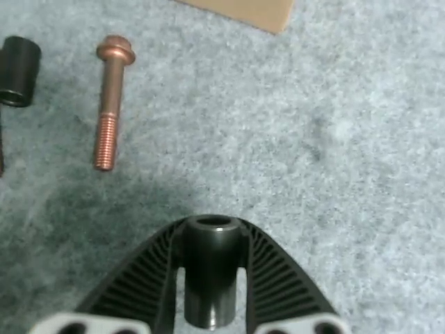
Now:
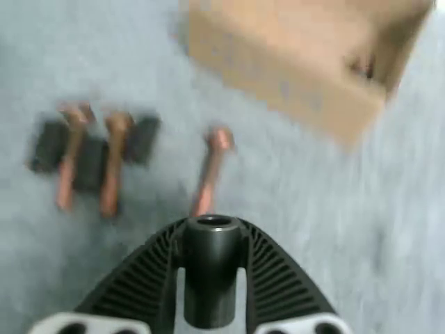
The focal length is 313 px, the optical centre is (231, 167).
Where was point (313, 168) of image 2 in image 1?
[236, 65]
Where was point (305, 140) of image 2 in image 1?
[223, 34]
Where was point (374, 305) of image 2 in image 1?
[315, 203]
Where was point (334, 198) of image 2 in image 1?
[264, 97]
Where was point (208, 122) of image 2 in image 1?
[99, 33]
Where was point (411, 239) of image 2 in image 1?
[352, 125]
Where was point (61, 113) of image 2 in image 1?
out of view
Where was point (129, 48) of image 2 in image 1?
out of view
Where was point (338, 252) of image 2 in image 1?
[273, 156]
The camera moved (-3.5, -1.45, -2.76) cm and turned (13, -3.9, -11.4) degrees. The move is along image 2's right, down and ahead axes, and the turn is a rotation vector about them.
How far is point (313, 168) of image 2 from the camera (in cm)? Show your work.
In image 1: (236, 65)
Lens distortion: small
Without the rotation = (236, 65) rotated by (-13, 3.9, 11.4) degrees = (269, 144)
Parallax in x = 269 − 313 = -44 px
Pixels from centre = 269 − 231 = 38 px
Depth = (focal length × move right − pixels from centre × move ahead) ÷ parallax = (313 × (-3.5) − 38 × (-2.76)) ÷ (-44) = (-1095.5 − (-104.88)) ÷ (-44) = -990.62 ÷ (-44) = 22.5 cm
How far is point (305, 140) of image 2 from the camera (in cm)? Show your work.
In image 1: (223, 34)
Lens distortion: small
Without the rotation = (223, 34) rotated by (-13, 3.9, 11.4) degrees = (262, 114)
Parallax in x = 262 − 305 = -43 px
Pixels from centre = 262 − 231 = 31 px
Depth = (focal length × move right − pixels from centre × move ahead) ÷ parallax = (313 × (-3.5) − 31 × (-2.76)) ÷ (-43) = (-1095.5 − (-85.56)) ÷ (-43) = -1009.94 ÷ (-43) = 23.5 cm
